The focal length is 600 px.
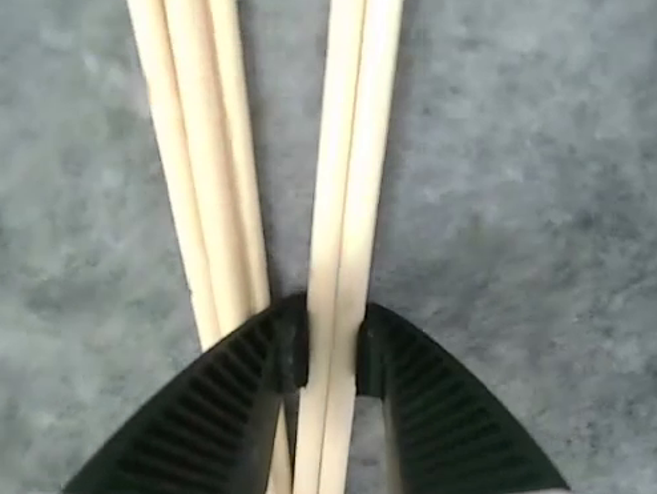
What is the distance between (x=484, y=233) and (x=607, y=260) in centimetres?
2.7

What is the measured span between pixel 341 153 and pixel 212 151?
2.4cm

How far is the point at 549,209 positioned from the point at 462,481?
5.8cm

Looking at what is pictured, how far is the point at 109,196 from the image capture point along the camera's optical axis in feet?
0.380

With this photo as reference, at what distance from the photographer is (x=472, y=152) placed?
0.113 metres

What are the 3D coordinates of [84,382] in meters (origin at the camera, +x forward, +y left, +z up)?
(0.130, 0.051, -0.028)

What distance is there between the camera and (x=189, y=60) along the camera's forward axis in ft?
0.339

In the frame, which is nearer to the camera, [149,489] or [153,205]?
[149,489]

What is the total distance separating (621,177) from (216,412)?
8.7 cm

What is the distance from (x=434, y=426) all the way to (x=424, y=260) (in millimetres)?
38

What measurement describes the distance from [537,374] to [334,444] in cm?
4.8

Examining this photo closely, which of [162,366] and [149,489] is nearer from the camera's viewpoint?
[149,489]

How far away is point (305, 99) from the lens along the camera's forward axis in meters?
0.111

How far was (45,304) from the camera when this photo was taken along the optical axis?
12.2 cm

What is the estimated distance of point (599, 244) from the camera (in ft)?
0.401

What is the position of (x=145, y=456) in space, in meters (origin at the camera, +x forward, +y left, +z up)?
(0.089, 0.026, -0.030)

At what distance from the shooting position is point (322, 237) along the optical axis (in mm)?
121

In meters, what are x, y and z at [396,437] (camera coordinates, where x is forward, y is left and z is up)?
(0.095, -0.011, -0.030)

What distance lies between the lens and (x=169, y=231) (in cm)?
12.0

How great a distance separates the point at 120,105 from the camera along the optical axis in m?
0.109
